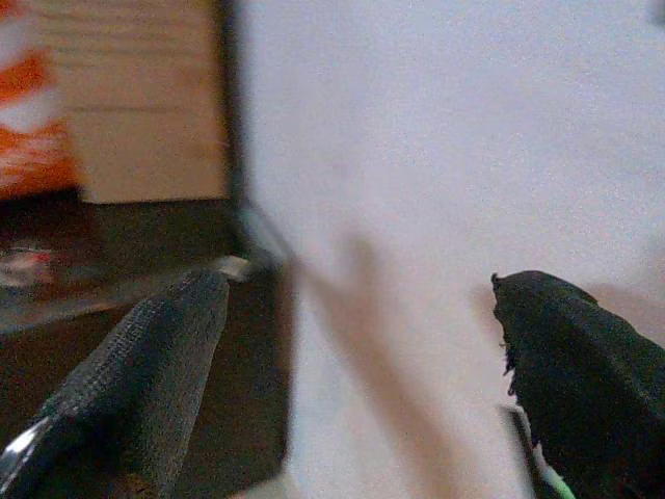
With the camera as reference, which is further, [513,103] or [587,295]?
[513,103]

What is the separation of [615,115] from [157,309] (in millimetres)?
168

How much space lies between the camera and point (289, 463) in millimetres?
795

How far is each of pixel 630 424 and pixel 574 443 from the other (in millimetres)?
16

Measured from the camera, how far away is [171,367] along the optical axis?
0.068 metres

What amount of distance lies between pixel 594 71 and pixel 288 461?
81.8 centimetres

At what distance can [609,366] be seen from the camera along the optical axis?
0.066 meters

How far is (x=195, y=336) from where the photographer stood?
0.079m

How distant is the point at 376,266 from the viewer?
34.9 centimetres

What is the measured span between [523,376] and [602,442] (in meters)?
0.022

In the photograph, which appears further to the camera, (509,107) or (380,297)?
(380,297)

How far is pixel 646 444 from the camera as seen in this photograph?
60mm

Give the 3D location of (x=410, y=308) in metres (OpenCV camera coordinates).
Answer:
(0.058, 0.048, 0.315)

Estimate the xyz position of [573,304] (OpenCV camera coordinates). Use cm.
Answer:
(4.5, 1.1, 7.9)

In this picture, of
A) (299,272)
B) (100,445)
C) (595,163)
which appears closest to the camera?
(100,445)

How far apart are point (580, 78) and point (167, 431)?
182 millimetres

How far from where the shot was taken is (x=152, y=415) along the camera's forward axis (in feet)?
0.206

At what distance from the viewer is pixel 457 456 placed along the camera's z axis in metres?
0.306

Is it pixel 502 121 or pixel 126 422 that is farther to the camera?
pixel 502 121

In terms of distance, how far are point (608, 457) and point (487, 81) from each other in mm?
179

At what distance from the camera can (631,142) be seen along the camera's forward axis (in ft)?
0.497

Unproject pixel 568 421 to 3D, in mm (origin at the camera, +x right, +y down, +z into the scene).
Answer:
(43, 32, 76)

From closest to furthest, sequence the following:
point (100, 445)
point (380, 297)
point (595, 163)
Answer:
point (100, 445)
point (595, 163)
point (380, 297)
